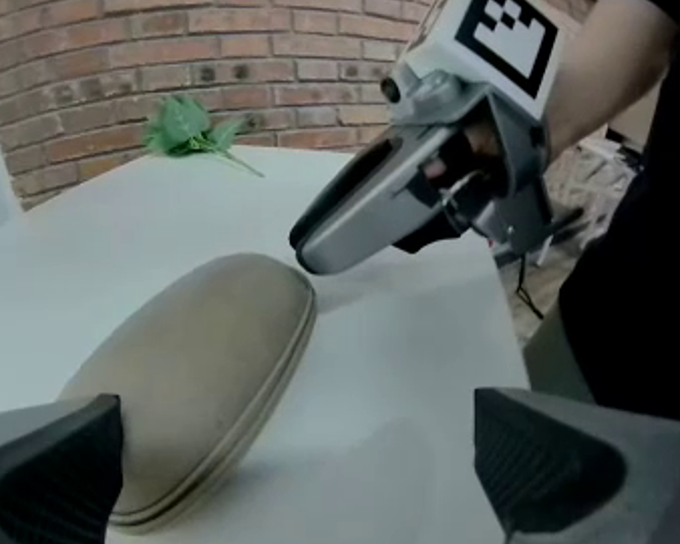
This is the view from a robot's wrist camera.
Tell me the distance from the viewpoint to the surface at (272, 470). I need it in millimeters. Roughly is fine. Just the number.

124

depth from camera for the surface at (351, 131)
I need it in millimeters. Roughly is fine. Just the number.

790

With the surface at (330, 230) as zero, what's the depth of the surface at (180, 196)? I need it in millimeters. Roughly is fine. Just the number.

203

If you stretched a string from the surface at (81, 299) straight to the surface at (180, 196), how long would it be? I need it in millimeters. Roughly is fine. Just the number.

204

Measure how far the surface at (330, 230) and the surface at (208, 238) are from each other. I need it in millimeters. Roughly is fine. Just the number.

175

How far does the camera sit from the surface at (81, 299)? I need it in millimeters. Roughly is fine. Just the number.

193

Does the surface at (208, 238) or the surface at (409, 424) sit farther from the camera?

surface at (208, 238)

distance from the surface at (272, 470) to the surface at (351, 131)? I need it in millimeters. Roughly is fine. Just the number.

822

